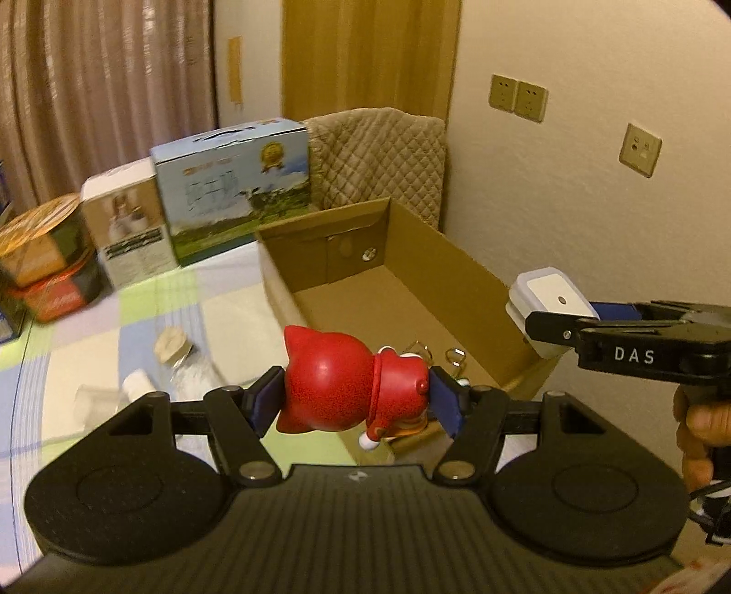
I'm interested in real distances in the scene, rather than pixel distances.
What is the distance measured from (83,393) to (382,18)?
0.907 metres

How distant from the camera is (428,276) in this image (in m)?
0.479

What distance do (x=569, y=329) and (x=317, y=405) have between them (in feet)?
0.483

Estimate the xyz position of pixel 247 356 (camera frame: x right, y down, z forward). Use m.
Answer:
(-0.144, 0.088, 0.426)

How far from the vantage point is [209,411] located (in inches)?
3.29

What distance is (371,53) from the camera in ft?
2.149

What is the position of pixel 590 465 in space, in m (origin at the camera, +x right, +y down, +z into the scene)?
(0.049, 0.037, 0.052)

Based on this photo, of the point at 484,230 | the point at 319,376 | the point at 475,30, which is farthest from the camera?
the point at 484,230

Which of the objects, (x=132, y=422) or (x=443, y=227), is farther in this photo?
(x=443, y=227)

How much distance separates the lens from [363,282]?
0.545 metres

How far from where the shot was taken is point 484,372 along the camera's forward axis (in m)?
0.416

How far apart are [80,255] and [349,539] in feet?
1.991

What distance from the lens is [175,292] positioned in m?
0.506

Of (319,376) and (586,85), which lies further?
(586,85)

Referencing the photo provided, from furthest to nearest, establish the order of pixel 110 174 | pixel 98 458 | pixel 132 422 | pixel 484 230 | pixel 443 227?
pixel 443 227 > pixel 484 230 > pixel 110 174 > pixel 132 422 > pixel 98 458

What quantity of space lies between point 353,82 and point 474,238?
1.865 feet

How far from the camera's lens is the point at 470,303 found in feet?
1.348

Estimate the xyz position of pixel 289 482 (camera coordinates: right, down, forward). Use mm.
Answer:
(-13, 37, 57)

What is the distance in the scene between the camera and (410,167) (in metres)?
0.837

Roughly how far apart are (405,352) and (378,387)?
319mm

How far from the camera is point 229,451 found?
6.6 cm

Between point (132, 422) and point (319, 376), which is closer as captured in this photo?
point (132, 422)

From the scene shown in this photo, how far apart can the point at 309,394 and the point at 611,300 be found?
0.801 metres
